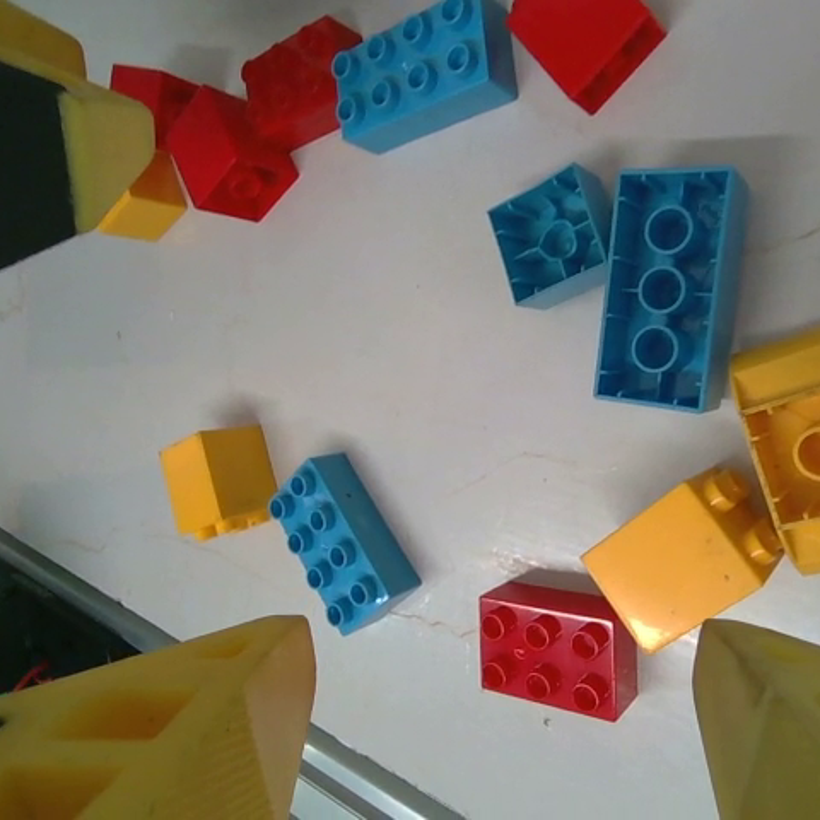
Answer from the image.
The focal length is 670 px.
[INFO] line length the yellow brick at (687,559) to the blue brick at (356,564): 0.130m
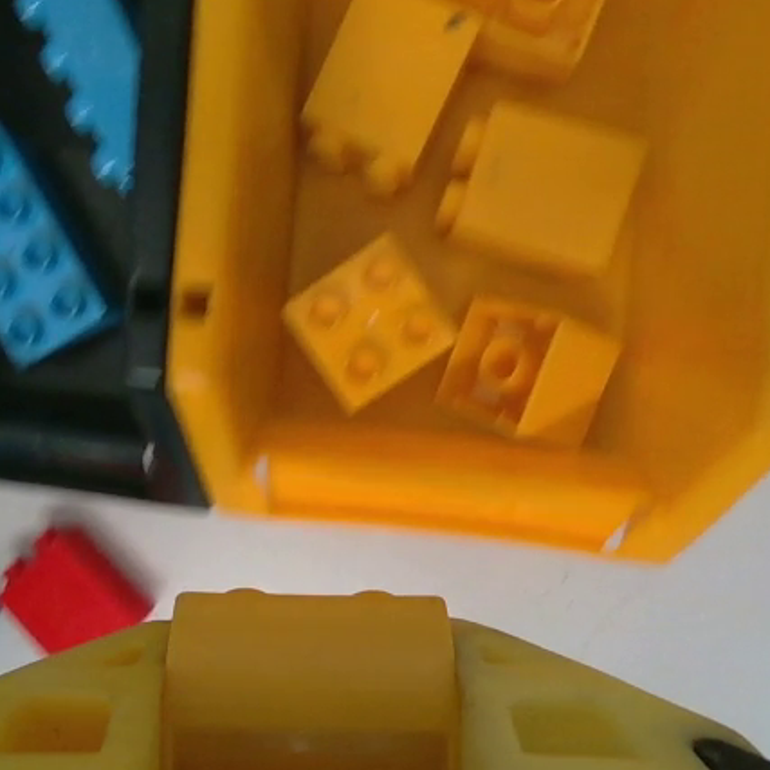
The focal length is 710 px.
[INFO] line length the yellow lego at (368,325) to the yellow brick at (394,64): 0.065m
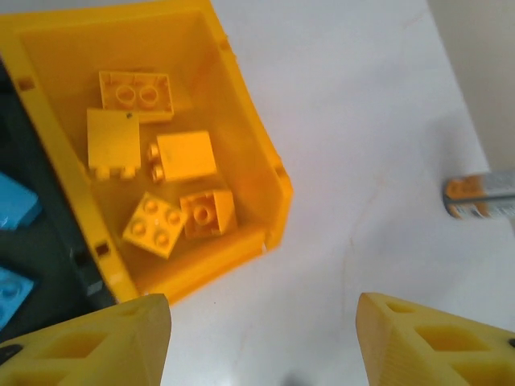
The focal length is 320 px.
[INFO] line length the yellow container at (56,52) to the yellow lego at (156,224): 0.115m
